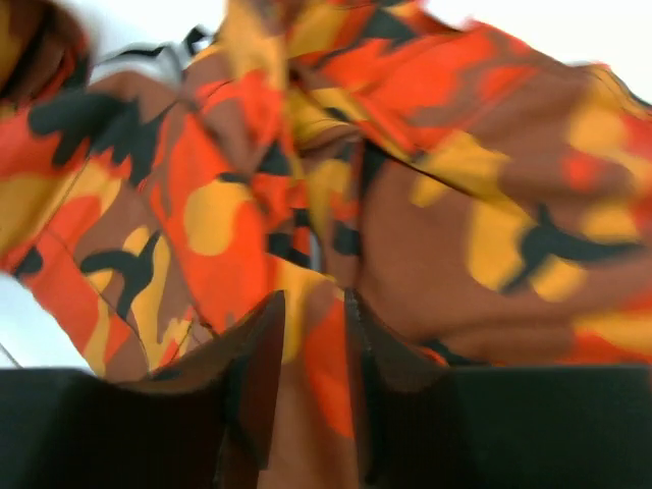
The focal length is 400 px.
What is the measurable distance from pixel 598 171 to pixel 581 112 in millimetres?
44

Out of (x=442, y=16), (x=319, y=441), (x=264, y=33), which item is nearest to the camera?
(x=319, y=441)

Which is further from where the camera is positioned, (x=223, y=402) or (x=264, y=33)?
(x=264, y=33)

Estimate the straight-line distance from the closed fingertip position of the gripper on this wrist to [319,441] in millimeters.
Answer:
72

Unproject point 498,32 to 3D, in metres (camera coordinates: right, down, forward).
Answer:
(0.104, -0.131, 0.242)

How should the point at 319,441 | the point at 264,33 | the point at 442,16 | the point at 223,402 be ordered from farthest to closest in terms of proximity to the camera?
the point at 442,16 > the point at 264,33 > the point at 319,441 > the point at 223,402

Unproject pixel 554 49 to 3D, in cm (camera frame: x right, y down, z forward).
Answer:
(14.4, -12.6, 25.2)

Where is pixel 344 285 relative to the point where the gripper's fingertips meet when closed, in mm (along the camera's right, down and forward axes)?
(14, 1, 69)

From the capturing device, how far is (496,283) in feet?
0.654

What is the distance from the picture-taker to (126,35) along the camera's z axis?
329mm

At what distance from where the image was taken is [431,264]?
0.700 feet

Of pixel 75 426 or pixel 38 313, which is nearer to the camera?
pixel 75 426

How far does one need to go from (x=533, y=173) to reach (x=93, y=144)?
0.277 m

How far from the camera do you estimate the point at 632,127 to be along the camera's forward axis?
21.6 cm

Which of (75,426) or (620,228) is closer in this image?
(75,426)

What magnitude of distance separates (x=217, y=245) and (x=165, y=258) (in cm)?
5.1

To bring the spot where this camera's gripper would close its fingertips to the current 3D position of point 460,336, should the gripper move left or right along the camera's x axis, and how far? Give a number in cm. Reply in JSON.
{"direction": "right", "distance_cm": 7.1}

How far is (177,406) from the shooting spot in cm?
4.6

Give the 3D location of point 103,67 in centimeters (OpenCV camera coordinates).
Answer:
(-18.1, -14.5, 32.2)

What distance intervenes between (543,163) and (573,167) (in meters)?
0.014

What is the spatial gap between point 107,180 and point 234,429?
24.6 cm

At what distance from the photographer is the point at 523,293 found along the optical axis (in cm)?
19.3

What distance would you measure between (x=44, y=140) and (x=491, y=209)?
0.921ft

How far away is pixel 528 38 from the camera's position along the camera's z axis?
10.13 inches

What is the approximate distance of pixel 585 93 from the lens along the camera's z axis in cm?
22.3

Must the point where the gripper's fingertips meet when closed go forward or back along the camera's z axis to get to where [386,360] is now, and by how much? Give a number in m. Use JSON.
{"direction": "back", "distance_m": 0.066}

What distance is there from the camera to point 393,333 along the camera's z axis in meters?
0.102
